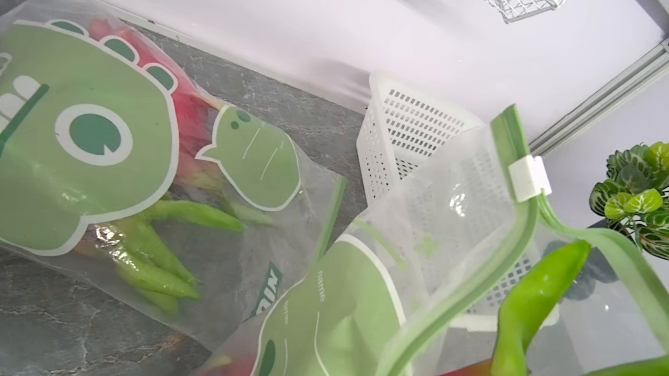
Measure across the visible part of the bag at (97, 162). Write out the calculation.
Real size ≈ 18.9 cm
Edges: (45, 264), (157, 46)
Size in pixels = √((157 − 45)² + (264 − 46)²) = 245 px
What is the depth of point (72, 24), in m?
0.28
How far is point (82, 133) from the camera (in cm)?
25.5
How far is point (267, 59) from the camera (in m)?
0.56
